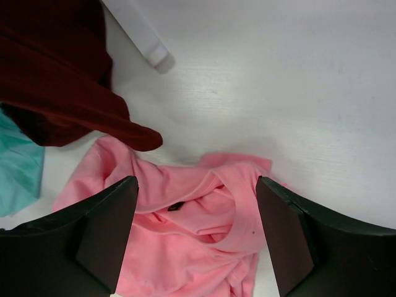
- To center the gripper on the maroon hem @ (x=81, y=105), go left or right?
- Left
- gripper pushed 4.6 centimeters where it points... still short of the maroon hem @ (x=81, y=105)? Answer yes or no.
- Yes
